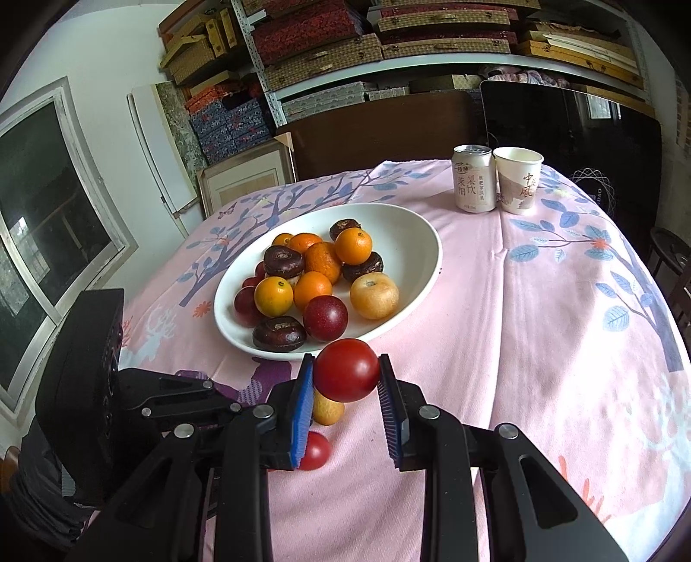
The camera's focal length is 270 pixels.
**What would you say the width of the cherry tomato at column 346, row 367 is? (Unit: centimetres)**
For the cherry tomato at column 346, row 367, the width is 2.7 cm.

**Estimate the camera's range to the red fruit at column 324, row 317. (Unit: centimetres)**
The red fruit at column 324, row 317 is at a depth of 20.8 cm.

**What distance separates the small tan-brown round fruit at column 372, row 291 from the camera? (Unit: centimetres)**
In this image, the depth of the small tan-brown round fruit at column 372, row 291 is roughly 21.8 cm.

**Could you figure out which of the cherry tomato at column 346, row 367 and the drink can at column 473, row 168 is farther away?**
Of the cherry tomato at column 346, row 367 and the drink can at column 473, row 168, the camera is farther from the drink can.

